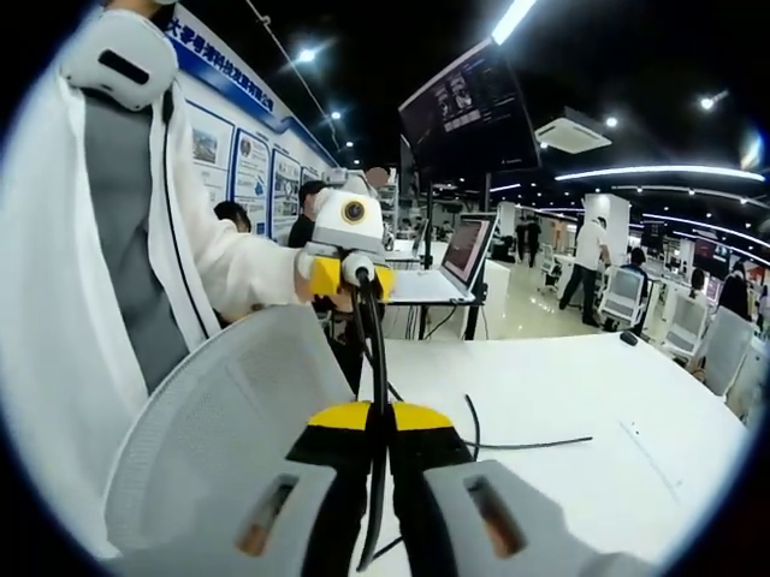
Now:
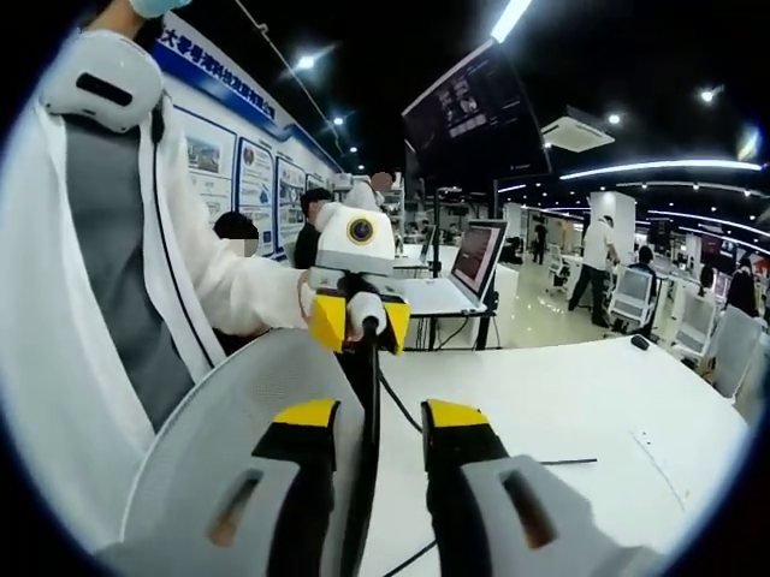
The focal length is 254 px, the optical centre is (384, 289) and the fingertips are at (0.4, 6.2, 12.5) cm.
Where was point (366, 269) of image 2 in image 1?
[358, 246]
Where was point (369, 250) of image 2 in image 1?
[361, 229]
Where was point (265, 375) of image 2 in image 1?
[257, 349]
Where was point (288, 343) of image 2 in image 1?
[280, 319]
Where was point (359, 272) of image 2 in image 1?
[351, 248]
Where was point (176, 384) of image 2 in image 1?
[172, 350]
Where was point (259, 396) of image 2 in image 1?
[250, 368]
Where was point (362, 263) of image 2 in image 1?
[354, 241]
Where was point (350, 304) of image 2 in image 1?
[344, 261]
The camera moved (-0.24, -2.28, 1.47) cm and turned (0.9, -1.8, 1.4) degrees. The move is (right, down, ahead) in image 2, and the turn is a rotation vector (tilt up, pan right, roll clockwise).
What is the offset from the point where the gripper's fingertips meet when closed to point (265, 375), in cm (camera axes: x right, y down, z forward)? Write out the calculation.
In image 1: (257, 349)
Lens distortion: too large to triangulate
Depth ~ 28.1 cm
Right of the camera ~ -14.9 cm
Down from the camera ~ 10.8 cm
Offset = (right, down, depth) - fingertips = (-14.9, 10.8, 28.1) - (0.4, 6.2, 12.5) = (-15.3, 4.6, 15.6) cm
Between the fingers? no
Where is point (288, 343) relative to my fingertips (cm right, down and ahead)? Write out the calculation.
In image 1: (280, 319)
Lens distortion: too large to triangulate
Depth ~ 34.4 cm
Right of the camera ~ -13.9 cm
Down from the camera ~ 7.8 cm
Offset = (right, down, depth) - fingertips = (-13.9, 7.8, 34.4) - (0.4, 6.2, 12.5) = (-14.3, 1.6, 21.9) cm
Between the fingers? no
